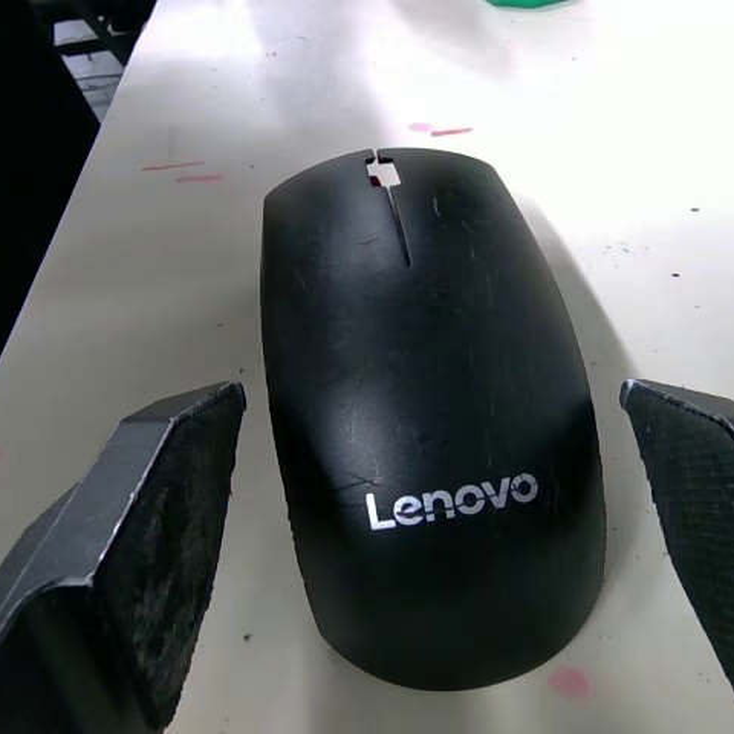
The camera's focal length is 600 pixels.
How long would the mouse cover at x=430, y=430 be if I held it up to a ruler in inches? Just the number. 4.3
Set the gripper width for the mouse cover at x=430, y=430: how wide is it in inches? Just the number. 2.3
Along the viewing direction, how far away is the mouse cover at x=430, y=430 in inches? Just the number. 3.7
